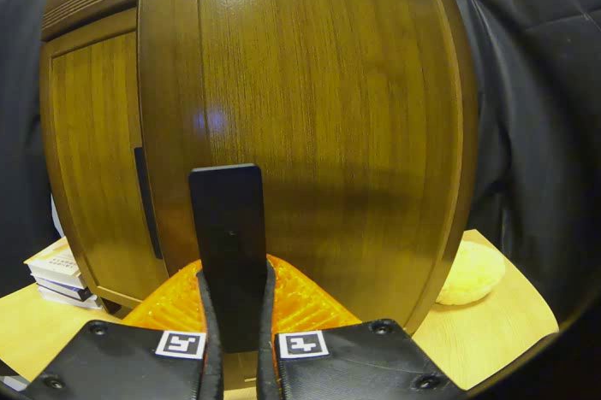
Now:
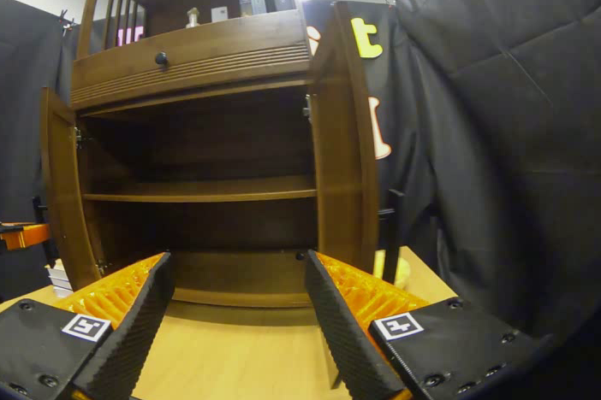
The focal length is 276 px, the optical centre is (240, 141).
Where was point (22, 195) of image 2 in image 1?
[11, 166]
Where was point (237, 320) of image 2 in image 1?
hidden
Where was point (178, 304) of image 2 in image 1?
hidden
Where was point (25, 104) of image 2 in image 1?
[15, 59]
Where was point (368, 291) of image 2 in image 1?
on the gripper
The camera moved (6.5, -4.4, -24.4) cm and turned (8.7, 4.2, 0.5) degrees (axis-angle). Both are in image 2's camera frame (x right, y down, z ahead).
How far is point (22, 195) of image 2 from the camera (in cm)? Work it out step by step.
In image 1: (11, 166)
Lens distortion: too large to triangulate
Depth by eye ≈ 88.6 cm
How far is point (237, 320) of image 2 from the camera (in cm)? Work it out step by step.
In image 1: hidden, so can't triangulate
Depth by eye ≈ 53.4 cm
